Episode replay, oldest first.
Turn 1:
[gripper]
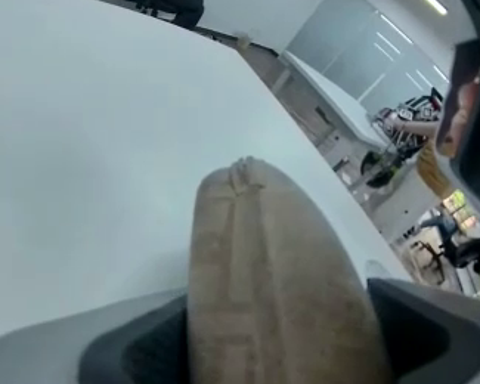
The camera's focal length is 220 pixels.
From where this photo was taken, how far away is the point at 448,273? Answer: ~221.0 centimeters
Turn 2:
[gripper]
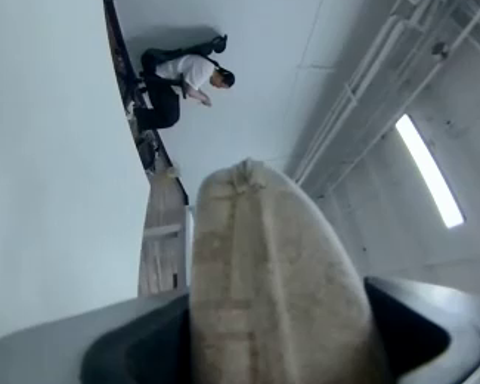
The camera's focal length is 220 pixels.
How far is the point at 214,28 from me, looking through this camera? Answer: ~184.3 centimeters
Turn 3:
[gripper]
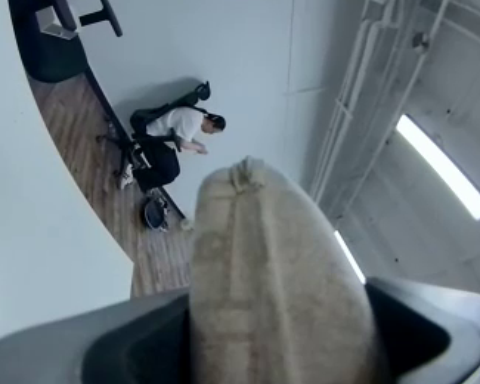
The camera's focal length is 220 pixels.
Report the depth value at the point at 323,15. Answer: ~174.6 centimeters
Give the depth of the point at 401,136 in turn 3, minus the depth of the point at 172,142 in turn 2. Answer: -76.1 centimeters
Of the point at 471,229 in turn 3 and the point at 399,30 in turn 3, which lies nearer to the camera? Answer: The point at 399,30 in turn 3
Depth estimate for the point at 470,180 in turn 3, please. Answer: ~114.7 centimeters
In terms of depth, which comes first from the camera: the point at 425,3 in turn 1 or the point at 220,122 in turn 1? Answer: The point at 220,122 in turn 1
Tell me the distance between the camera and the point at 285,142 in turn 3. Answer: ~316.1 centimeters
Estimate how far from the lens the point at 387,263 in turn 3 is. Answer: ~365.9 centimeters
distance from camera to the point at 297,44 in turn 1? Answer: ~400.8 centimeters
